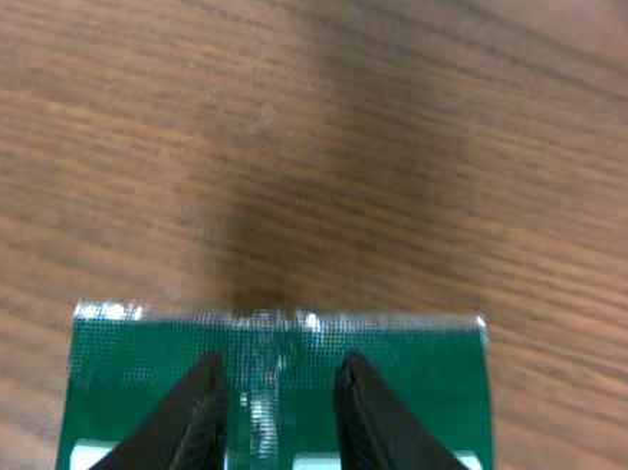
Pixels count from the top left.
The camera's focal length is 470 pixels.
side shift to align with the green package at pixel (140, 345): 45 millimetres to the left
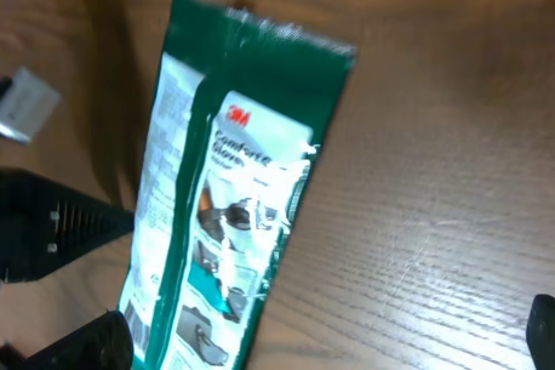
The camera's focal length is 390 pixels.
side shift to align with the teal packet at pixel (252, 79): 39 millimetres to the left
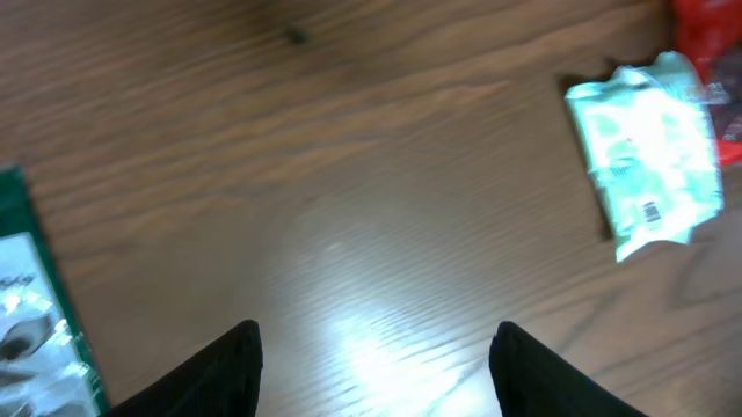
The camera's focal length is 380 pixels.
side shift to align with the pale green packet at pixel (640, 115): 178 millimetres to the right
